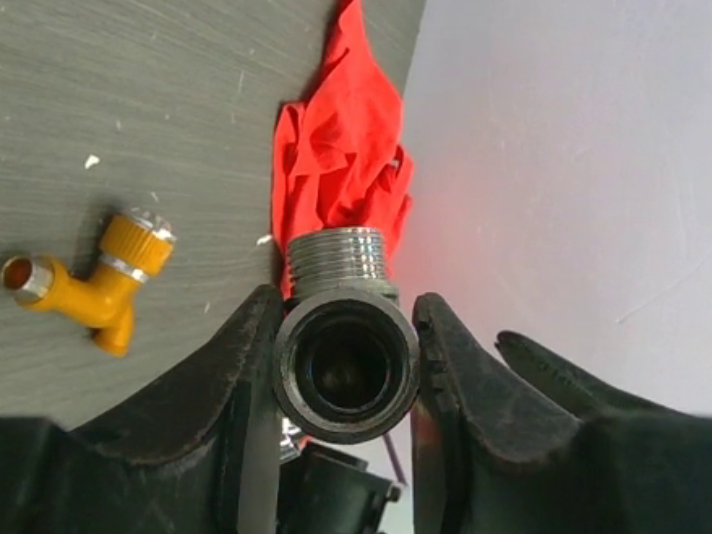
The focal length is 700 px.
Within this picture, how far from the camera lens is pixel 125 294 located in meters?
0.396

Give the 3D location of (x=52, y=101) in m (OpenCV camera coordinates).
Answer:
(-0.150, -0.082, 0.340)

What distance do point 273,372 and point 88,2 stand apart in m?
0.295

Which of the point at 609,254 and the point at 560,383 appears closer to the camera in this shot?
the point at 560,383

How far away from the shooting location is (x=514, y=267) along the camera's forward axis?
82.7cm

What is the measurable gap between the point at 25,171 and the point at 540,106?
0.620 meters

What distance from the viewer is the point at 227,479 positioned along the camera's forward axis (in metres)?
0.078

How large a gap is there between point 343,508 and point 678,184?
50.5 centimetres

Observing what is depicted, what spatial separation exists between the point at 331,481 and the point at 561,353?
366mm

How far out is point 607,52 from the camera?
78.3cm

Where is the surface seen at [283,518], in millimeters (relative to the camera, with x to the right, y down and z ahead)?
(-58, 197, 563)

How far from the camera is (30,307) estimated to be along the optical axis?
343 mm

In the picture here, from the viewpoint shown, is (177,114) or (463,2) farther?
(463,2)

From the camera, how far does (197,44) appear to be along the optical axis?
43.6 cm

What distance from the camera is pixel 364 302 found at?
0.415 ft

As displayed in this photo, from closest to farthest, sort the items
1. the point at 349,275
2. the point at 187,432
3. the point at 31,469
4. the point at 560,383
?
the point at 31,469, the point at 187,432, the point at 349,275, the point at 560,383

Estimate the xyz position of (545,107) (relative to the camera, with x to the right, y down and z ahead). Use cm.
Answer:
(22.1, -18.6, 80.7)

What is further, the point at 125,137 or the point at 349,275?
the point at 125,137

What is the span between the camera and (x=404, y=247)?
86.9 centimetres

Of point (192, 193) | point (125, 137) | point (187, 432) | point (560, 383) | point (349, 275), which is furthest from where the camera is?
point (192, 193)

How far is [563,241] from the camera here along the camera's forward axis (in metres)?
0.808

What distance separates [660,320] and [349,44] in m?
0.457

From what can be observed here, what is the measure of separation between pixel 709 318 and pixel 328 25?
0.513 m
